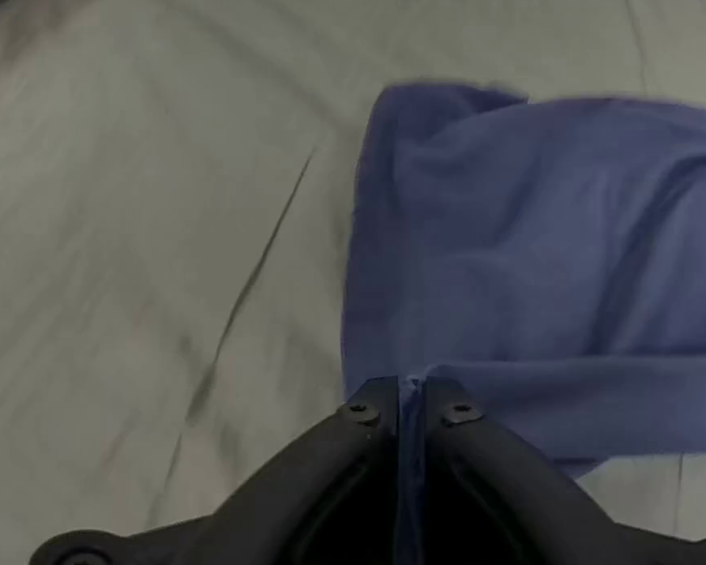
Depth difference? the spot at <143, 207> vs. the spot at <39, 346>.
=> 5.4 centimetres
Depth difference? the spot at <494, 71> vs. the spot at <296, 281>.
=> 12.6 centimetres
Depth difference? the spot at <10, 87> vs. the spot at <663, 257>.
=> 12.0 centimetres
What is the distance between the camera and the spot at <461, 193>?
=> 24.8 centimetres
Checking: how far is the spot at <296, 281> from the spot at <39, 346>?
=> 15.0 centimetres
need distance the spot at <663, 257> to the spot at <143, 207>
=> 30.9 centimetres
